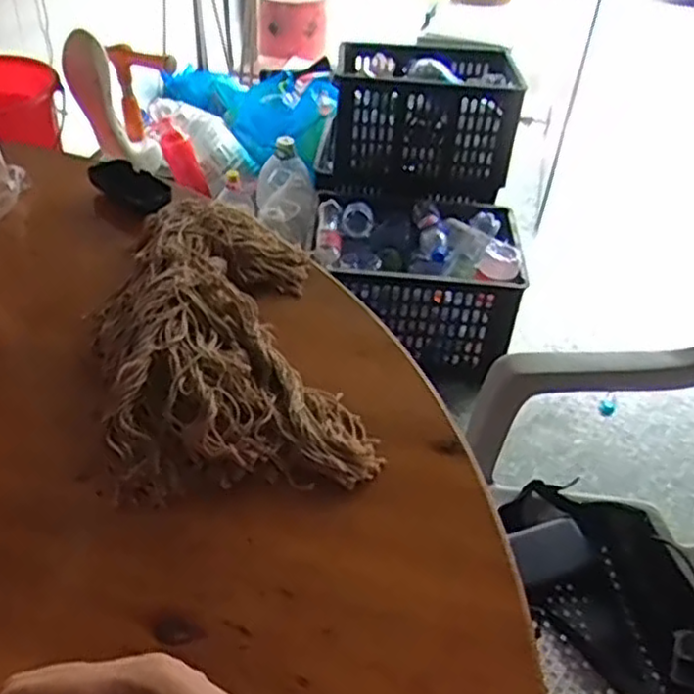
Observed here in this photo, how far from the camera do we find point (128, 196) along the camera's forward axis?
82.2cm

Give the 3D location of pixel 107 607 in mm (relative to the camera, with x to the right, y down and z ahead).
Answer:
(-153, 166, 461)

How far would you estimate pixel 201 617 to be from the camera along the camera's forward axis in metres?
0.458

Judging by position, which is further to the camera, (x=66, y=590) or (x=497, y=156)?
(x=497, y=156)

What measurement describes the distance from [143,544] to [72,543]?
48 millimetres

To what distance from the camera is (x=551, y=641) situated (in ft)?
2.784

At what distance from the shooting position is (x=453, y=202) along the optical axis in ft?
5.935

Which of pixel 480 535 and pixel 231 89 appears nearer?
pixel 480 535

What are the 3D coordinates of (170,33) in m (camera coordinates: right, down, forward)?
(-0.596, -1.058, 2.434)

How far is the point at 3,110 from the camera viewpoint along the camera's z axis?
1.432 m

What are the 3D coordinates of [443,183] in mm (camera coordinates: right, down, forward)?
(239, -404, 1802)

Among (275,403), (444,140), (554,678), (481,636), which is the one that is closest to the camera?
(481,636)

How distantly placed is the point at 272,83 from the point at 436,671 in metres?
2.138

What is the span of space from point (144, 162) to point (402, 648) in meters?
1.350

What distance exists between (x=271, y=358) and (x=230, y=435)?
3.34 inches

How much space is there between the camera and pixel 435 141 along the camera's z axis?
1734mm

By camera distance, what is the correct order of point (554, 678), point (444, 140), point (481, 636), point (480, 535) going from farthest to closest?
point (444, 140) → point (554, 678) → point (480, 535) → point (481, 636)

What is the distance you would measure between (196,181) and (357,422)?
5.390 ft

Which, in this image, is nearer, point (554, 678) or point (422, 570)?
point (422, 570)

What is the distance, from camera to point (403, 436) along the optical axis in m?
0.614

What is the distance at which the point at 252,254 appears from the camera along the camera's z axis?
28.52 inches

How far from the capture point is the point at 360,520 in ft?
1.711

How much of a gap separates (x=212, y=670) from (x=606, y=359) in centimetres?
64.3
